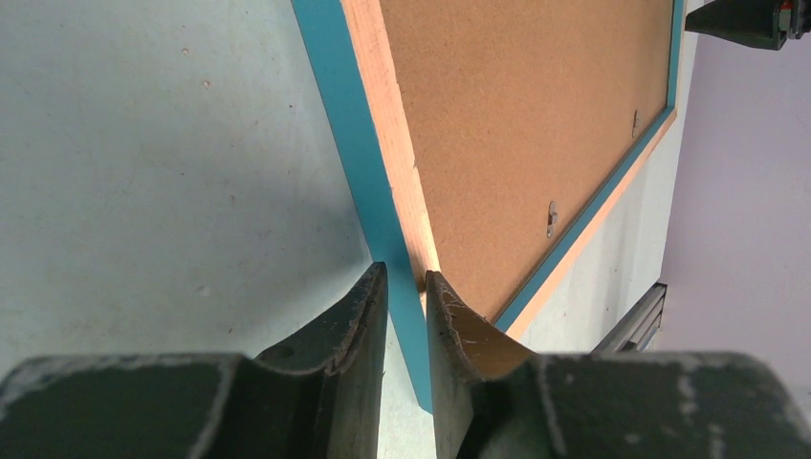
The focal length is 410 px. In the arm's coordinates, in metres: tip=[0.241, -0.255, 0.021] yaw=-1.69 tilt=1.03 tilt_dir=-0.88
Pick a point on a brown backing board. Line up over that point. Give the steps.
Brown backing board: pixel (528, 74)
Spot straight below the gripper: (402, 279)
Gap right in the picture ≈ 0.104 m
Gap up in the picture ≈ 0.083 m
Picture right, in the arm's axes = (cos(yaw), sin(yaw)) = (cos(-1.69), sin(-1.69)) = (-0.119, -0.993)
Picture up, in the arm's axes = (-sin(yaw), cos(yaw)) = (0.993, -0.119)
Move = gap right * picture right + gap up * picture up = 0.104 * (-0.119, -0.993) + 0.083 * (0.993, -0.119) = (0.070, -0.113) m
Goal = tip + move = (0.241, -0.255) + (0.070, -0.113) = (0.311, -0.368) m
Distance to move = sqrt(0.070^2 + (-0.113)^2) = 0.133 m
Lined up already (within 0.02 m)? 0.133 >= 0.02, so no
